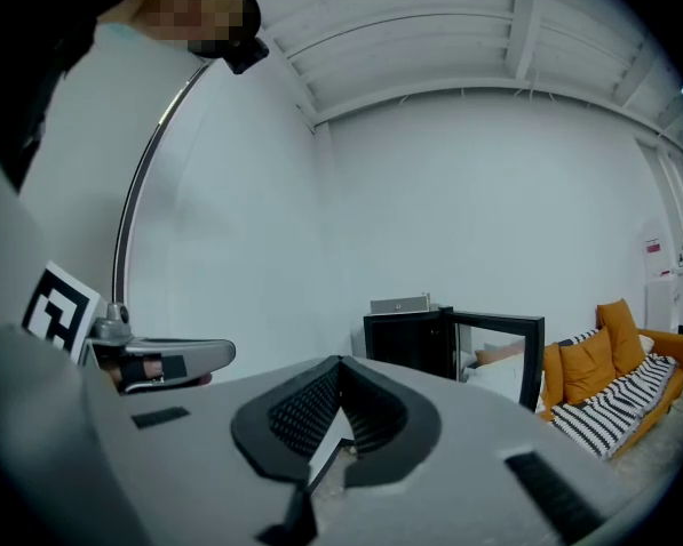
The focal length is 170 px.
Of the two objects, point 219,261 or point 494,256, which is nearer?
point 219,261

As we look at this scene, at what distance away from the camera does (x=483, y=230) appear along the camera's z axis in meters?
0.979

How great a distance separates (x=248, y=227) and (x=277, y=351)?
1.830 ft

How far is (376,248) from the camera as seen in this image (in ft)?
3.963

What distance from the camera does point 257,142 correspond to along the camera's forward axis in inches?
32.52

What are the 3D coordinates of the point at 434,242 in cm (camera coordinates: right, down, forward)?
(62.6, -20.5, 108.2)

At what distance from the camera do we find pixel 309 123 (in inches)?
64.37

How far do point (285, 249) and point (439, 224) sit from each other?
103.0 centimetres

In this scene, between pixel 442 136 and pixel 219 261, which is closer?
pixel 219 261

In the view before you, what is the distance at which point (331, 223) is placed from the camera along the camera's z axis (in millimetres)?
1334

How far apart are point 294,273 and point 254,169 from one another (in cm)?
60.8

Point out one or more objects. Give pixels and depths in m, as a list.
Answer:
- fridge [413, 337]: 0.718 m

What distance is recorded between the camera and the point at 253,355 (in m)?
0.573

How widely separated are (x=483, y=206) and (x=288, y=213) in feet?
4.444

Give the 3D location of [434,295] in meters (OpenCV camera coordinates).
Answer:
(0.587, 0.141, 1.017)

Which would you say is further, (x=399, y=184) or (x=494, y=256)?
(x=399, y=184)

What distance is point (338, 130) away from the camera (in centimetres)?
167.5

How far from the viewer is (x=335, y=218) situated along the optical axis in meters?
1.332
